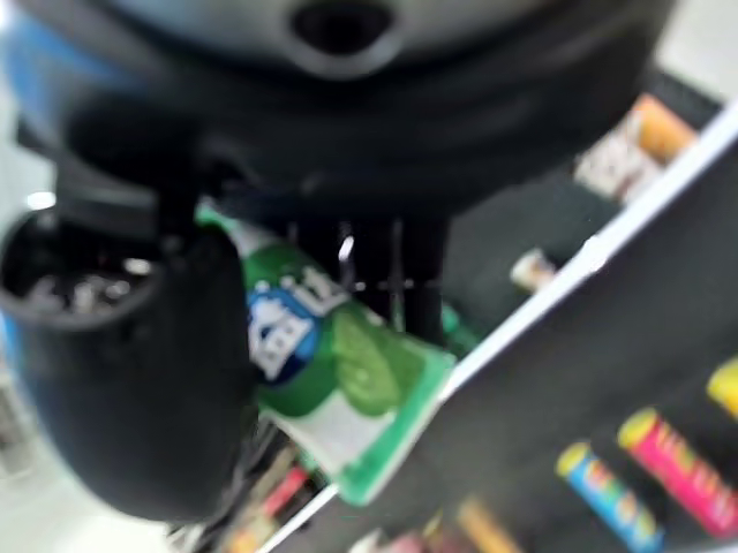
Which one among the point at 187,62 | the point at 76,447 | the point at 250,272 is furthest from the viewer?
the point at 250,272

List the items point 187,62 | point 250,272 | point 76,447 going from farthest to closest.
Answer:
point 250,272
point 76,447
point 187,62

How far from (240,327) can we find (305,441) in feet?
0.121

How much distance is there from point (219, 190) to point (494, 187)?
0.057 m

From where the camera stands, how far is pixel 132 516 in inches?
3.19

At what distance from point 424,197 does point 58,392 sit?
0.264 feet

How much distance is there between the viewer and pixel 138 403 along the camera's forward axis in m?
0.065

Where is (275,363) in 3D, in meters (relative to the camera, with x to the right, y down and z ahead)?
(-0.024, 0.019, 0.090)

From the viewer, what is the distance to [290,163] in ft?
0.198

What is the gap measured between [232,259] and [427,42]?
0.053 m

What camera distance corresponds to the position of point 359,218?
3.81 inches

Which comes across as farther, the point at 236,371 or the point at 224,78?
the point at 236,371

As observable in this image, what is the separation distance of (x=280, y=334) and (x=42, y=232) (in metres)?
0.052

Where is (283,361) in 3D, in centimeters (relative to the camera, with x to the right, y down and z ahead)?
(-2.2, 1.9, 9.1)

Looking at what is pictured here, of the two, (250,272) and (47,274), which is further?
(250,272)

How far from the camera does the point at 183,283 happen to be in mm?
64

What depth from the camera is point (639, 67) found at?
0.056 meters

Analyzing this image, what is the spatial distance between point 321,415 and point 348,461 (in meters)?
0.014

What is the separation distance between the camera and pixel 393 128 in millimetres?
55

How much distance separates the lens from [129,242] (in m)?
0.064

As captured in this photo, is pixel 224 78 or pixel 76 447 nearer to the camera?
pixel 224 78

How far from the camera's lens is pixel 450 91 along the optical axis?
0.051 metres

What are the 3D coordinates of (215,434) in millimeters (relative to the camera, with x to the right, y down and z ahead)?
(-35, 33, 79)
